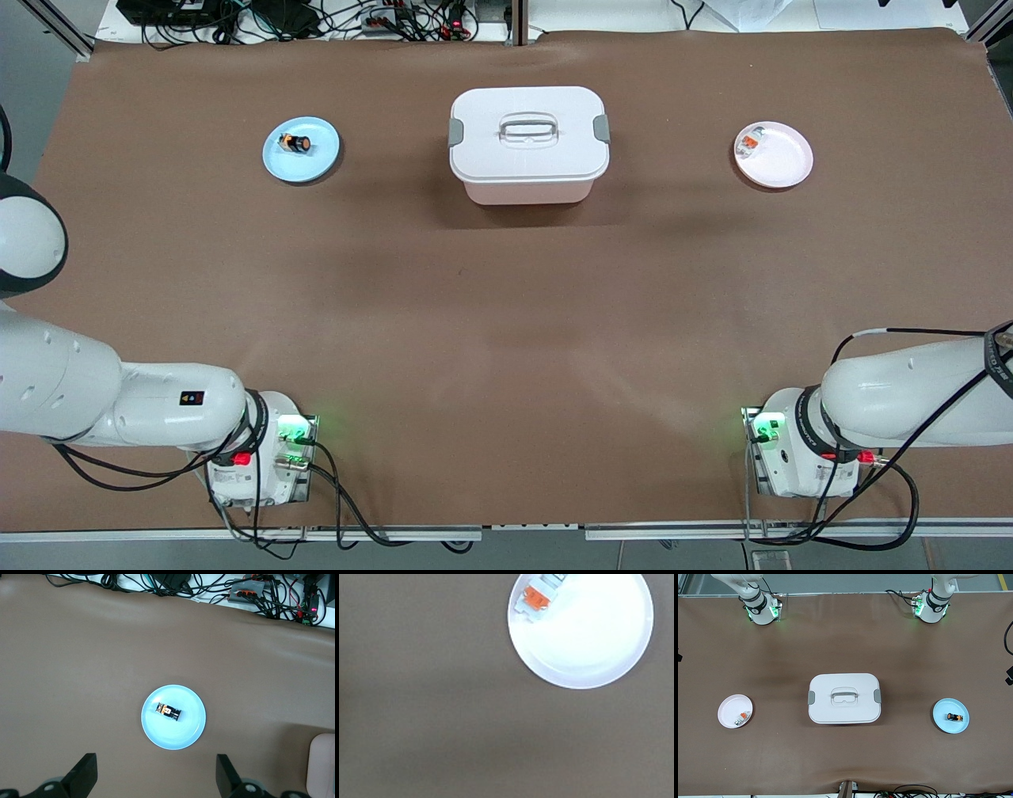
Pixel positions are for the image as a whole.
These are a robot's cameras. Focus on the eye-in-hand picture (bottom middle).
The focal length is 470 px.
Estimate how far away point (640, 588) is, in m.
0.593
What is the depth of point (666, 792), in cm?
64.0
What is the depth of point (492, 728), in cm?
62.9
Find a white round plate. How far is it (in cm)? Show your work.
Pixel: (597, 628)
Opposite edges: (507, 616), (654, 616)
Apparent size = 654 - 507 = 147 px
Physical size ~ 18.6 cm
Depth = focal length * physical size / apparent size = 470 * 18.6 / 147 = 59.5 cm
